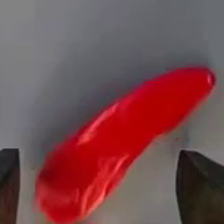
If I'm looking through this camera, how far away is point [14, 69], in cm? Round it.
11 centimetres
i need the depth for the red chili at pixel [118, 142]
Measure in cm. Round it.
11 centimetres
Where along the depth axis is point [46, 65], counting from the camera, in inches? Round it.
4 inches
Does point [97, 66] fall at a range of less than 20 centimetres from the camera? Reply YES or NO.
YES
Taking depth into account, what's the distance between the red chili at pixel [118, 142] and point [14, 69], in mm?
32 millimetres
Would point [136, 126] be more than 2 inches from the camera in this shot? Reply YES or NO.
YES
